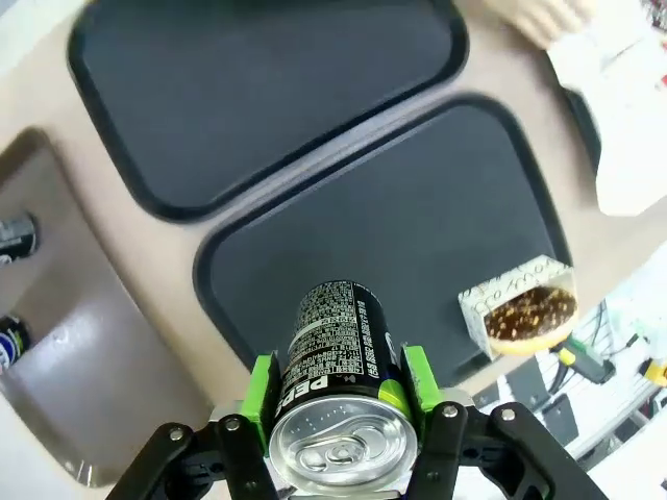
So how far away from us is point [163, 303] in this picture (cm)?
around 33.5 cm
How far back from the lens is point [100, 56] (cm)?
around 27.4 cm
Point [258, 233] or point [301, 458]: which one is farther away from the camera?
point [258, 233]
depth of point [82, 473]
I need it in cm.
around 37.6 cm
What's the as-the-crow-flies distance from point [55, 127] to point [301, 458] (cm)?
around 36.9 cm
